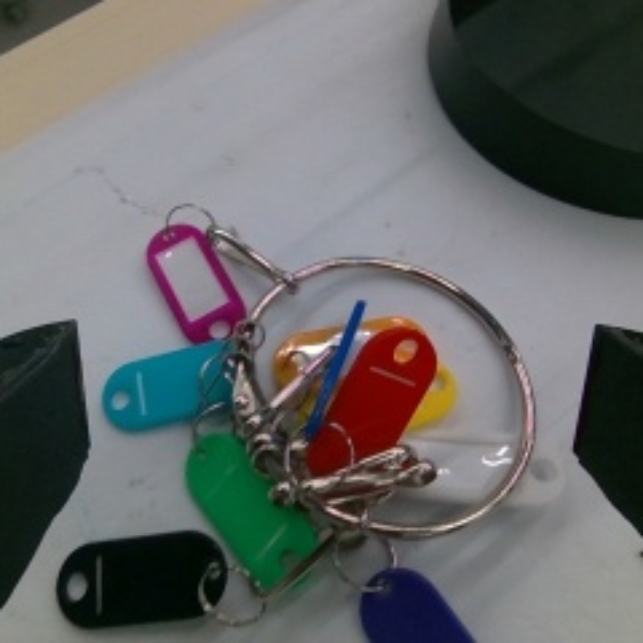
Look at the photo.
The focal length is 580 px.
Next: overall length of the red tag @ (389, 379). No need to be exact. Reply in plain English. Somewhere around 4 cm.
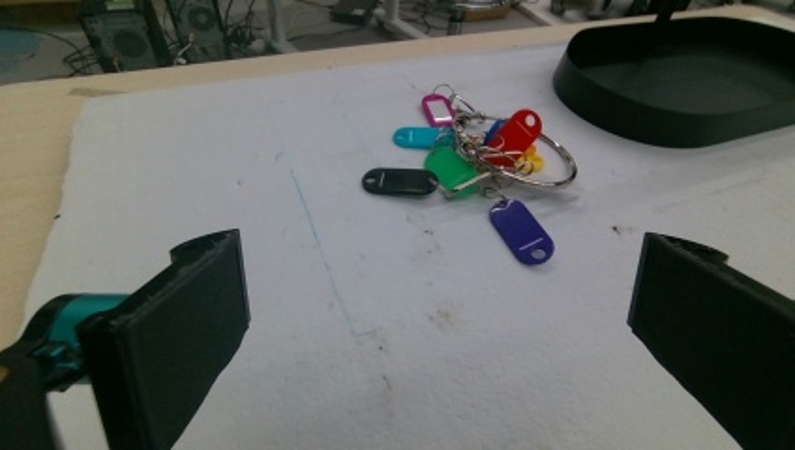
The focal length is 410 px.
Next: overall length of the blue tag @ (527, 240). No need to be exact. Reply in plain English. Somewhere around 4 cm.
